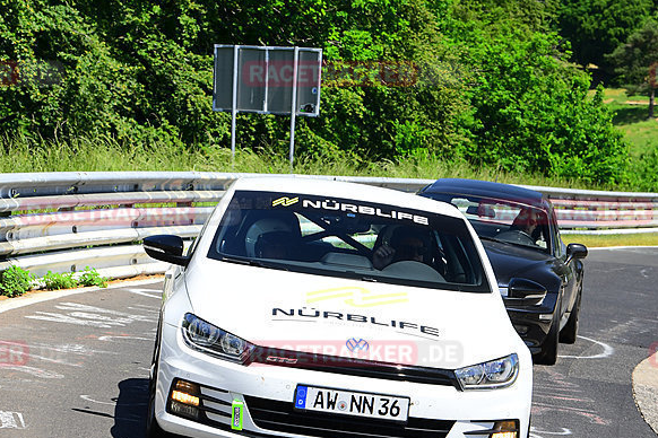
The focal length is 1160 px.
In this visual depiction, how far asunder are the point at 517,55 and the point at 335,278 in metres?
40.7

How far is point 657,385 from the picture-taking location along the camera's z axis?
31.5 feet

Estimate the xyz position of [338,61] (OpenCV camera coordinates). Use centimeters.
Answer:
(30, -484, 3566)

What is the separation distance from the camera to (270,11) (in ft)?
114

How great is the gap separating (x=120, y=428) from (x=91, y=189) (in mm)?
6679

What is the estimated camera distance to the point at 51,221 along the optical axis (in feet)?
37.9

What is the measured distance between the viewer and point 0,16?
80.1 feet

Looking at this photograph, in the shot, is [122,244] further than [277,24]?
No

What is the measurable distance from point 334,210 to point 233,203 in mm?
585

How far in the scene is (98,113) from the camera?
89.0 feet

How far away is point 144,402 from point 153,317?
358 centimetres

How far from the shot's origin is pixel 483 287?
637cm

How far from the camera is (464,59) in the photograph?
4711 centimetres

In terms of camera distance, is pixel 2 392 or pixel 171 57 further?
pixel 171 57

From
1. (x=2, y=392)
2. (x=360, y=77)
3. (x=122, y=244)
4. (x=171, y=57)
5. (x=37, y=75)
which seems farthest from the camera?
(x=360, y=77)

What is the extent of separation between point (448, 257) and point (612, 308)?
348 inches

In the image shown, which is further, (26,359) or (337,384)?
(26,359)

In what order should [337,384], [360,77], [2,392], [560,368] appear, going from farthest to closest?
[360,77] → [560,368] → [2,392] → [337,384]

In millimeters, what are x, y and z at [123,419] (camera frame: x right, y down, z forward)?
(-1125, 1101, 6364)

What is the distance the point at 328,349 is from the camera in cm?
524

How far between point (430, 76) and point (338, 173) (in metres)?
18.2

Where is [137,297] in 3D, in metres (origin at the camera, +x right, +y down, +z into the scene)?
(-1.92, 0.79, 11.66)

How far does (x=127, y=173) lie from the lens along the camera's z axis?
13.0 meters
